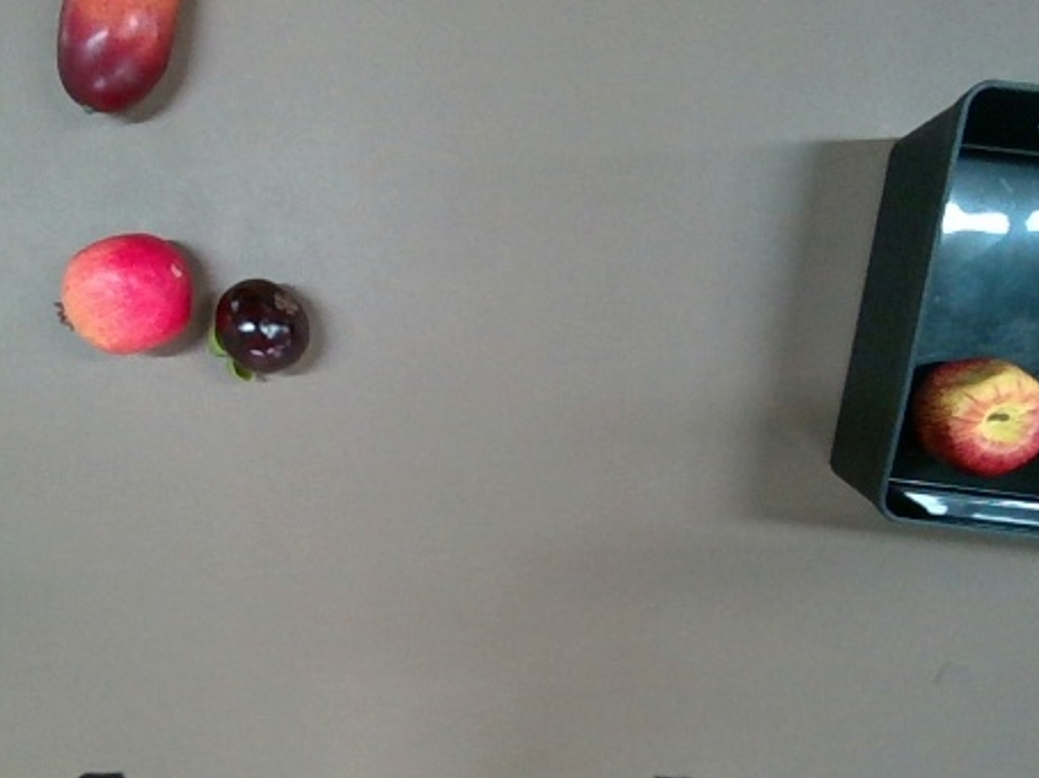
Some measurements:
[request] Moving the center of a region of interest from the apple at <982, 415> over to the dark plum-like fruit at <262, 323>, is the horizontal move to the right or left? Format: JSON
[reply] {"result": "left"}
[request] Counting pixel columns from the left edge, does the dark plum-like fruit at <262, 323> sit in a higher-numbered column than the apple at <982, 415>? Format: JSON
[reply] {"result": "no"}
